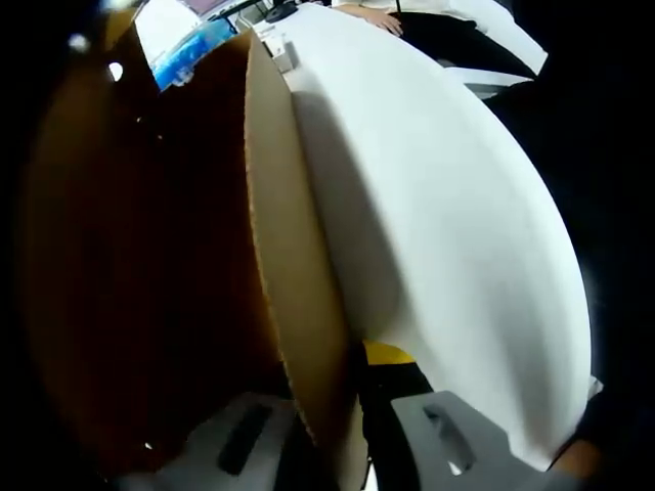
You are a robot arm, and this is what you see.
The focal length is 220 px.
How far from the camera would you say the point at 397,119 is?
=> Looks like 14.6 cm.
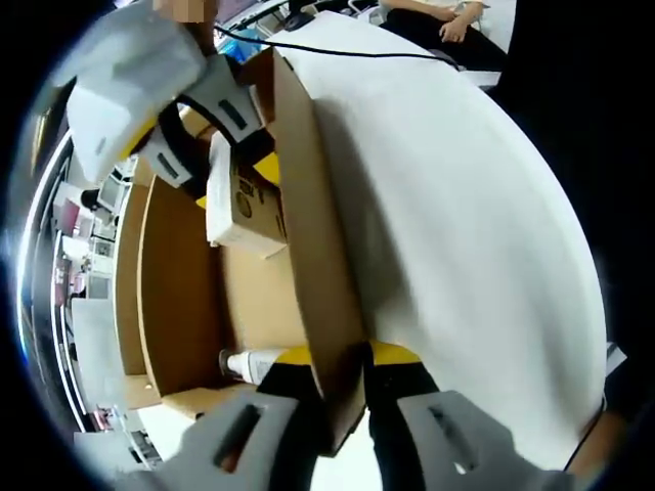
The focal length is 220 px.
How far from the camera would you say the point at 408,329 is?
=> Looks like 13.6 cm.
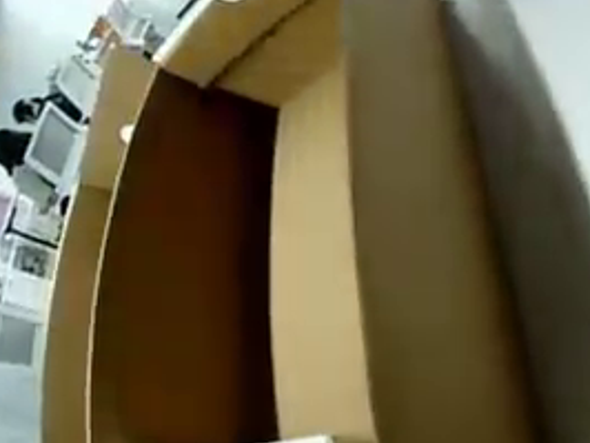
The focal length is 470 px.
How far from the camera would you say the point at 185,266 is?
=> Looks like 23.7 cm.
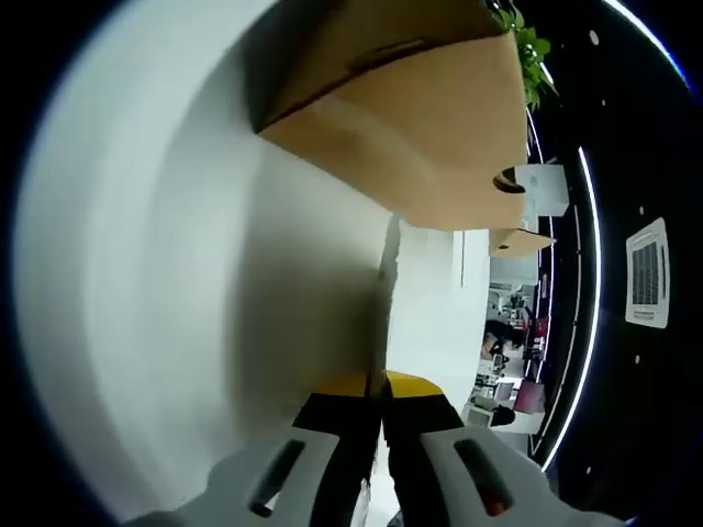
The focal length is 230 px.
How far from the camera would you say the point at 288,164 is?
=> Looks like 9.3 cm.
